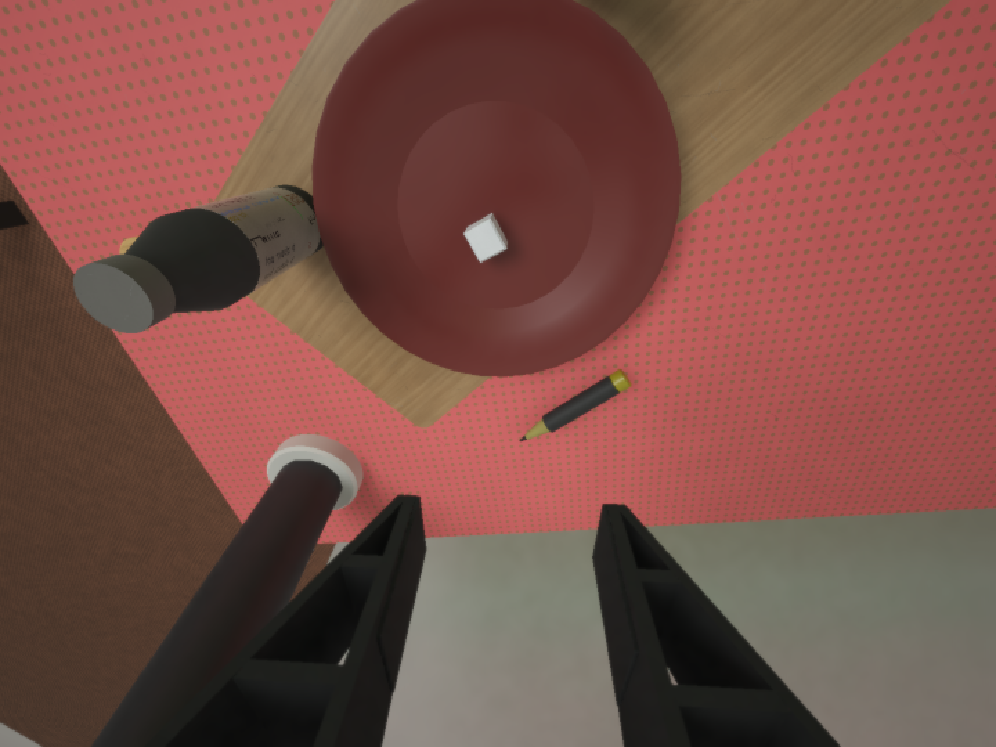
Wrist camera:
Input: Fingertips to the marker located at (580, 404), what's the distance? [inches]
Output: I'd put it at 10.7in.
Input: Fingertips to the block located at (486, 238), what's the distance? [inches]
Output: I'd put it at 8.7in.
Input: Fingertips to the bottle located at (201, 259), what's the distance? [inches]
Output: I'd put it at 7.5in.
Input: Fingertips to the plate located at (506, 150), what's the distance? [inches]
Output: I'd put it at 9.9in.
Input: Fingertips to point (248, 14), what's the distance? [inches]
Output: I'd put it at 12.7in.
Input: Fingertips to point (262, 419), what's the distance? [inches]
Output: I'd put it at 15.2in.
